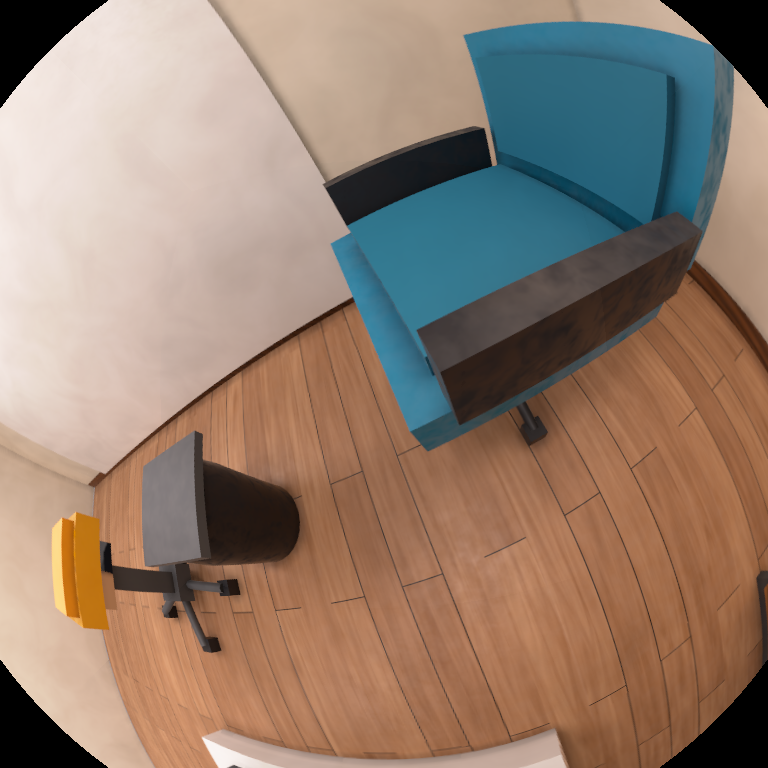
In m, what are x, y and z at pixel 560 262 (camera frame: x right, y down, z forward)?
(0.174, -0.120, 0.226)

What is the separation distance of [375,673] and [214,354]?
1.511 m

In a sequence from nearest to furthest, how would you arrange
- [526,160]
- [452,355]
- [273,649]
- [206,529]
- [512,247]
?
1. [452,355]
2. [512,247]
3. [526,160]
4. [206,529]
5. [273,649]

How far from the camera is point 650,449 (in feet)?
1.955

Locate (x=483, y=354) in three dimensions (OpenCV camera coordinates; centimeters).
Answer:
(8.1, -2.4, 22.0)

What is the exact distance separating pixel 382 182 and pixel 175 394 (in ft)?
5.024

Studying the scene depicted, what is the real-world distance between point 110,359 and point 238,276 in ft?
2.841

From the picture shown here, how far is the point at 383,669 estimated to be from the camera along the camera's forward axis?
0.571 m

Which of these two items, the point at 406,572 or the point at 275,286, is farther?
the point at 275,286

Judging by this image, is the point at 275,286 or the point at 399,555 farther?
the point at 275,286

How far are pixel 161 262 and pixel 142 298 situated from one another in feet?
0.664

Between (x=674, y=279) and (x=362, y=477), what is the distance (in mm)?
961

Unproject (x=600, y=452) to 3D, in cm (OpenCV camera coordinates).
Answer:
(65.4, 20.7, 67.0)

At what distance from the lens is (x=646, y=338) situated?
0.737 m

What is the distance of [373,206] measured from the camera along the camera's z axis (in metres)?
0.611

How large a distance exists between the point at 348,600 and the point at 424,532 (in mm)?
347

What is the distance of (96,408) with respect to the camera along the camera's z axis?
1132mm

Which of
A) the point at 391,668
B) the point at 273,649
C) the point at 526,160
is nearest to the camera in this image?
the point at 526,160

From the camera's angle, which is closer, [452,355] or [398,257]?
[452,355]

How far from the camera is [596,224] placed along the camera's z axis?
0.351 meters

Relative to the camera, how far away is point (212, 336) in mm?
1167

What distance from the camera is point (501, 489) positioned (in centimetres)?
74.6

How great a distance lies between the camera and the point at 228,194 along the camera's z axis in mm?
727
